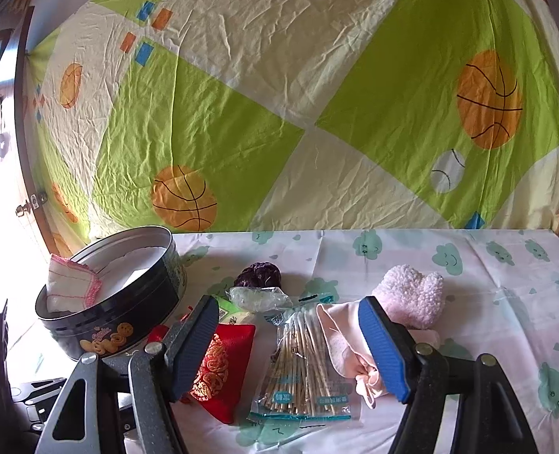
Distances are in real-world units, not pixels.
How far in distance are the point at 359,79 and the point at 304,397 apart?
0.362 metres

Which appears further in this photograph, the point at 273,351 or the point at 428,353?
the point at 273,351

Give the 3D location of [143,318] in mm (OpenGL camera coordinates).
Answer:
(-158, -103, -233)

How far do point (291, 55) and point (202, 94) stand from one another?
0.146 meters

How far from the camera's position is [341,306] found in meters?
0.183

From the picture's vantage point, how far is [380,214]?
370 millimetres

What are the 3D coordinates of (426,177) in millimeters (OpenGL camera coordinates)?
(223, 78, -317)

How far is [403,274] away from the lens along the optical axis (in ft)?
0.723

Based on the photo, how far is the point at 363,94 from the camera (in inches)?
11.21

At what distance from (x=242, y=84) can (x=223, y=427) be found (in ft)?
1.293

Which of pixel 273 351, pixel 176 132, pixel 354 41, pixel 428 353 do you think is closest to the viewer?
pixel 428 353

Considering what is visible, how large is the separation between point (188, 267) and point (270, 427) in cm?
29.2

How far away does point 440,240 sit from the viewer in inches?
12.07

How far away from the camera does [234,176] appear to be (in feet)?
1.268

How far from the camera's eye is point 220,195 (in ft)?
1.360

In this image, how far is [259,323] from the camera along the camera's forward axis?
0.219 meters

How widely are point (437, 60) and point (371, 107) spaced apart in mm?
137

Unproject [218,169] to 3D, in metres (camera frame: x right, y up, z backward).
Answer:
(-0.100, 0.094, -0.381)

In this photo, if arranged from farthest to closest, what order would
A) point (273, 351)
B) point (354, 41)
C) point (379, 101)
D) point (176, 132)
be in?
point (176, 132) → point (379, 101) → point (354, 41) → point (273, 351)

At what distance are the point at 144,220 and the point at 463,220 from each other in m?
0.633

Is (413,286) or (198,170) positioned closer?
(413,286)

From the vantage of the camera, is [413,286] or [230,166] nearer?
[413,286]

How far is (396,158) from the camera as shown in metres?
0.323
